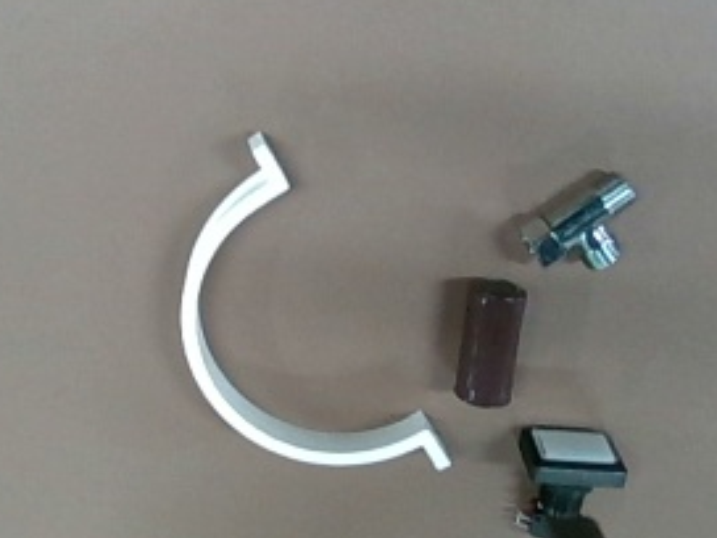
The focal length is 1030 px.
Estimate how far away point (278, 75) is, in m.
0.502
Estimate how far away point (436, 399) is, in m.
0.548
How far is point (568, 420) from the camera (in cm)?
55.6
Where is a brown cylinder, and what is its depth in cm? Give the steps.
Pixel: (494, 315)
Edge pixels: (481, 404), (499, 281)
Apparent span = √((499 − 481)² + (404 − 281)²) = 124 px
Physical span ≈ 6.4 cm
Distance = focal length × physical span ÷ apparent span = 1030 × 6.4 ÷ 124 = 53.2 cm
